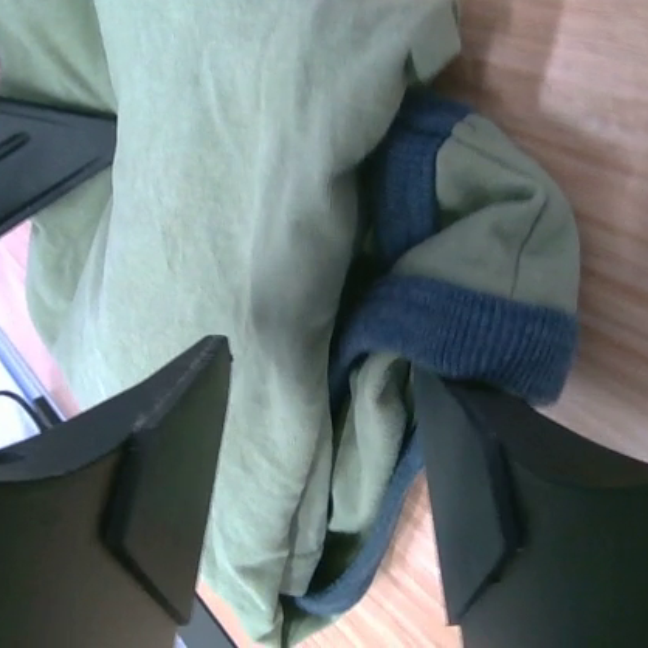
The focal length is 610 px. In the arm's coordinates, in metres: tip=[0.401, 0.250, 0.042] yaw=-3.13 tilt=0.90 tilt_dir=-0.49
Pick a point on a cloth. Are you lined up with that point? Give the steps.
Cloth: at (253, 47)
Spot straight below the gripper: (318, 348)
Gap right in the picture ≈ -0.011 m
Gap up in the picture ≈ 0.069 m
Picture right, in the arm's axes = (cos(yaw), sin(yaw)) = (cos(-3.13), sin(-3.13)) = (-1.000, -0.012)
Picture up, in the arm's axes = (-sin(yaw), cos(yaw)) = (0.012, -1.000)
Move = gap right * picture right + gap up * picture up = -0.011 * (-1.000, -0.012) + 0.069 * (0.012, -1.000) = (0.012, -0.069) m
New position = tip + move = (0.401, 0.250) + (0.012, -0.069) = (0.413, 0.181) m
Distance to move = sqrt(0.012^2 + (-0.069)^2) = 0.070 m
Lined up (within 0.02 m)? 0.070 >= 0.02, so no
